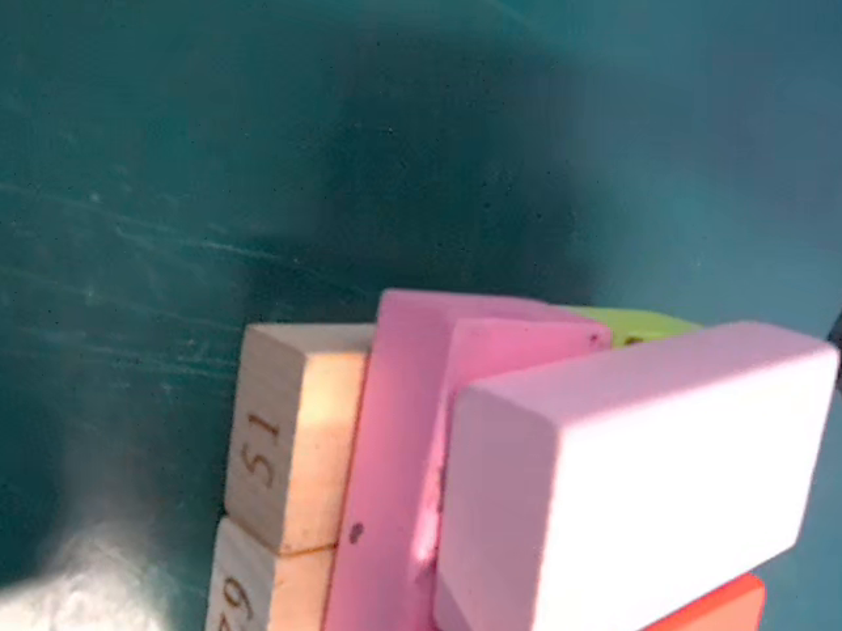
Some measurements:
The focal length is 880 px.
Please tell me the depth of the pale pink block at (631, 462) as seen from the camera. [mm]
96 mm
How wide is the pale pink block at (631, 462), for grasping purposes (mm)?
31 mm
